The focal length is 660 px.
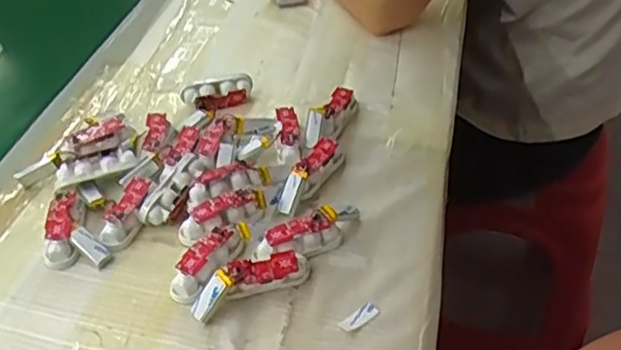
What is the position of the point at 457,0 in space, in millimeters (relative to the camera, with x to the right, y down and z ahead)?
(158, -187, 706)

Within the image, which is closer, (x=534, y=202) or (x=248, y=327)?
(x=248, y=327)

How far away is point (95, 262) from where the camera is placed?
0.437 m

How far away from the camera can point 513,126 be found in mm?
850

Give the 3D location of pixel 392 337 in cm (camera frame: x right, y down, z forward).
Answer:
(5.0, 9.8, 39.7)

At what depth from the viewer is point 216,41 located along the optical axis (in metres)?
0.648

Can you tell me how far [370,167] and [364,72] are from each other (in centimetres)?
12.5

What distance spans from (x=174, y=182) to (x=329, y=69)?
0.207 meters

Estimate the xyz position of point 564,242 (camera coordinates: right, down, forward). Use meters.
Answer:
(0.394, 0.105, 1.019)

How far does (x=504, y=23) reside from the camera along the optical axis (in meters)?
0.824

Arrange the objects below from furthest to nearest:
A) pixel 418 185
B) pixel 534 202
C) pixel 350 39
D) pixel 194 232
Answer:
1. pixel 534 202
2. pixel 350 39
3. pixel 418 185
4. pixel 194 232

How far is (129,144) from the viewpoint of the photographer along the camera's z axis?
509 millimetres

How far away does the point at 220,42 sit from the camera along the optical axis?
0.649m

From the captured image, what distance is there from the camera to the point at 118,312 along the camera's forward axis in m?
0.411

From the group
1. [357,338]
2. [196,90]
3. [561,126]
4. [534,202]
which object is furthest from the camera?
[534,202]

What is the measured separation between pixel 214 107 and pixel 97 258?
17.8cm

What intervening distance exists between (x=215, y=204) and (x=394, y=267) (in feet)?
0.426

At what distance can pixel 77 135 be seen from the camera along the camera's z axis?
1.682ft

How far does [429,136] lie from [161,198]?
219 mm

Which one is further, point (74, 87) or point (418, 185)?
point (74, 87)

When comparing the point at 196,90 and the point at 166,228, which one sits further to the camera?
the point at 196,90

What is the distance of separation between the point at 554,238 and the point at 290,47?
1.914ft

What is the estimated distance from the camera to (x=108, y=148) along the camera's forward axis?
494 mm
